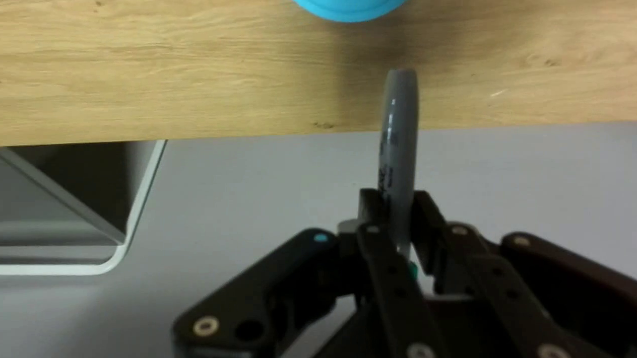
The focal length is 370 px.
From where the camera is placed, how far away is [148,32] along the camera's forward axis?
351 mm

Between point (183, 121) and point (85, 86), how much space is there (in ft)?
0.350

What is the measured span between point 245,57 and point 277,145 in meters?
0.513

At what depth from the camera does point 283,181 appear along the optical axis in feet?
2.709

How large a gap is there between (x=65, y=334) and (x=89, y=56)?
615 mm

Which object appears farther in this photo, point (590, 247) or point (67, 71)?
point (590, 247)

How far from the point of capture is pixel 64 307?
75.6cm

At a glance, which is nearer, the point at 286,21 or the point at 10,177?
the point at 286,21

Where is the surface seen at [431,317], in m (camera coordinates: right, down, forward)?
(0.024, 0.029, 0.078)

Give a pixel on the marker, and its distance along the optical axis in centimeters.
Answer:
(399, 124), 15.1 centimeters

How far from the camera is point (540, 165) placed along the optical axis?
68.9cm

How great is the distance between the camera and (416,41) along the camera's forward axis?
1.136ft

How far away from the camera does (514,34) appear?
1.105 feet

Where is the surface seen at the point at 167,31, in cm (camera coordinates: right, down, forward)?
(-14.3, -13.9, 35.0)

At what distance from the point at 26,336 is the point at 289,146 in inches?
25.93

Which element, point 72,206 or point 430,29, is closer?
point 430,29

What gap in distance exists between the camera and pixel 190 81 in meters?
0.396

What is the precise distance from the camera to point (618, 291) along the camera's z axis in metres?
0.096
